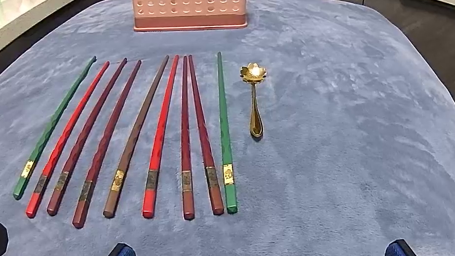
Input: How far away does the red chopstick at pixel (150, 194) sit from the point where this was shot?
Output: 205 mm.
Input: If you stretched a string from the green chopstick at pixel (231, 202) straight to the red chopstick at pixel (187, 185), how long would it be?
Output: 36 mm.
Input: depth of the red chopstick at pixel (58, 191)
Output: 200 mm.
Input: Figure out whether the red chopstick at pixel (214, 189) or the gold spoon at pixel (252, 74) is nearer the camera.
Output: The red chopstick.
